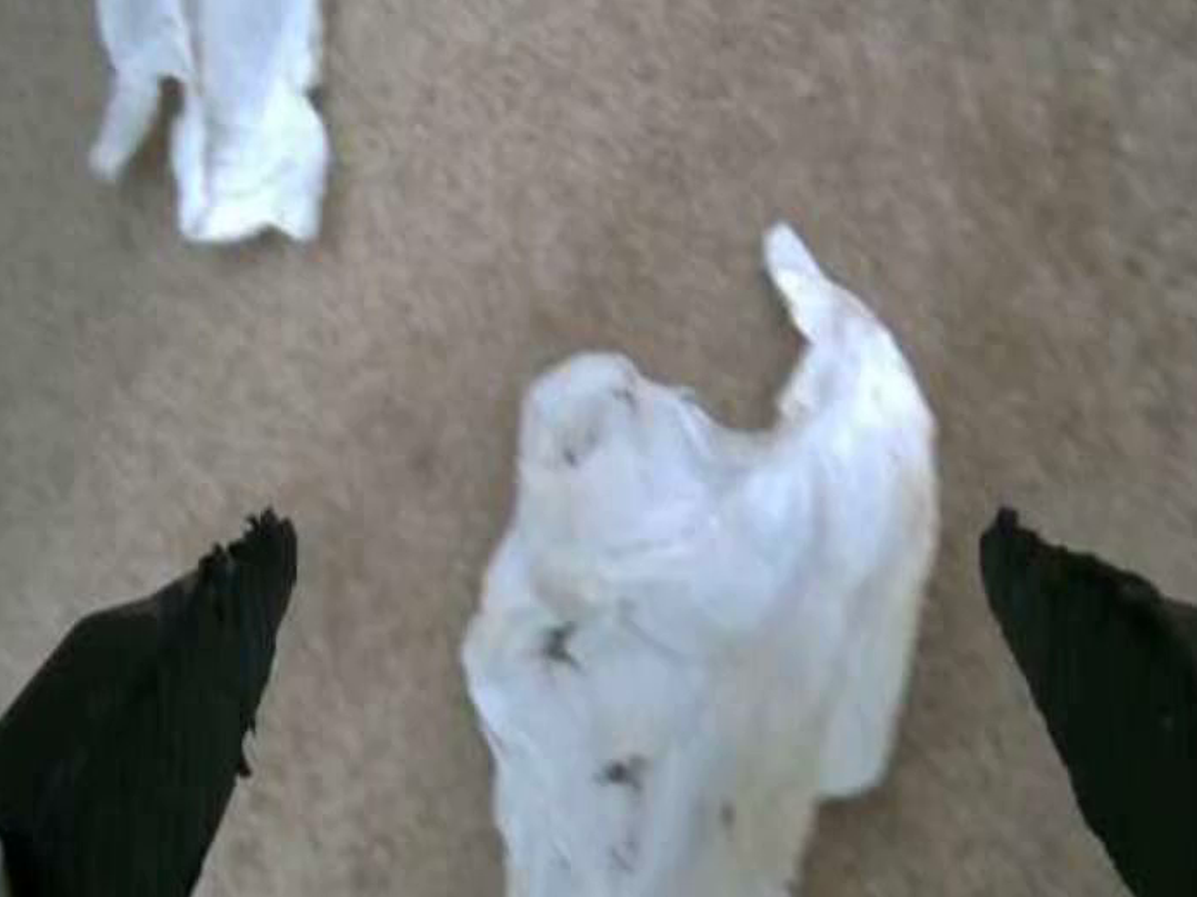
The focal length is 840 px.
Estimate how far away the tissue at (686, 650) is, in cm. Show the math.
Physical size ≈ 8.8 cm
Opposite edges: (482, 600), (899, 702)
Size in pixels = √((899 - 482)² + (702 - 600)²) = 429 px
Distance from the camera = focal length · physical size / size in pixels = 840 · 8.8 / 429 = 17.2 cm
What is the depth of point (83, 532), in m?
0.233
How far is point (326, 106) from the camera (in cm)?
22.3
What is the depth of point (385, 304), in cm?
21.4
